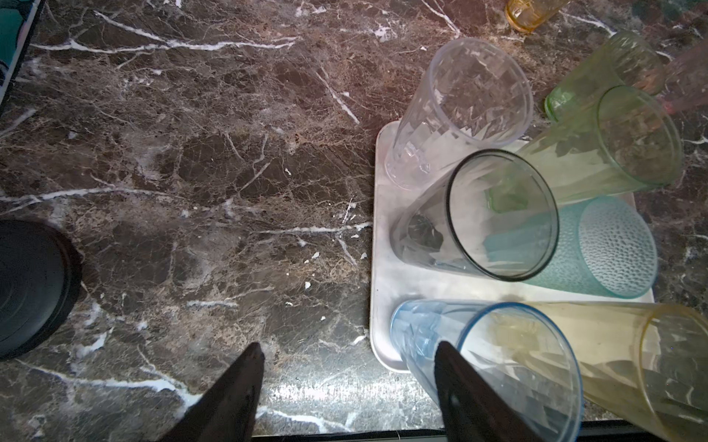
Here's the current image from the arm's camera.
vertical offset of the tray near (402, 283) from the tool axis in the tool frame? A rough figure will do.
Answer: Move 11cm down.
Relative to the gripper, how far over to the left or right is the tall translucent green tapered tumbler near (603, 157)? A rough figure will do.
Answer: Close to 20cm to the right.
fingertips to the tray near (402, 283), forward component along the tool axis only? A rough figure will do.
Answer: Around 16cm forward.
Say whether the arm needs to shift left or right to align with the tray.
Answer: That's right.
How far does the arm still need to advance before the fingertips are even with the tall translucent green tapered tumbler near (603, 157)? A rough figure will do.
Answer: About 13cm, forward only.
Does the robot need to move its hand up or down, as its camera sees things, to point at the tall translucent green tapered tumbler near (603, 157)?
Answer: Camera frame says up.
